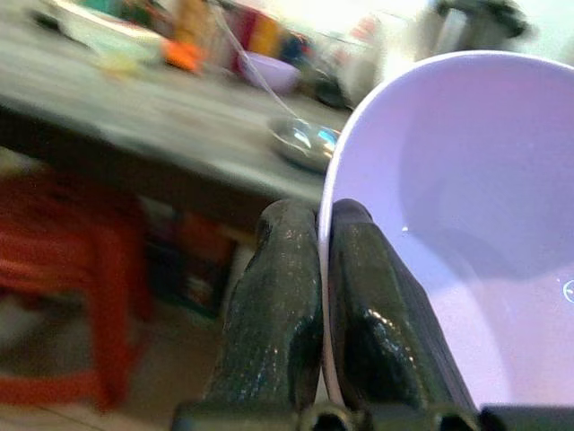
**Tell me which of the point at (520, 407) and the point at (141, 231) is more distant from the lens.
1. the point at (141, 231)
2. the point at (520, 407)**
1.

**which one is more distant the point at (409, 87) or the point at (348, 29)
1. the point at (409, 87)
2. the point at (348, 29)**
2.

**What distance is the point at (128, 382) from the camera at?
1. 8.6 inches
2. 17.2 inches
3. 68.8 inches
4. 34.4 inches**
4.

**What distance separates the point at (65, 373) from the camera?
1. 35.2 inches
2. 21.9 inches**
1.

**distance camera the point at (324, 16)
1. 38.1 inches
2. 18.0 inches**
1.

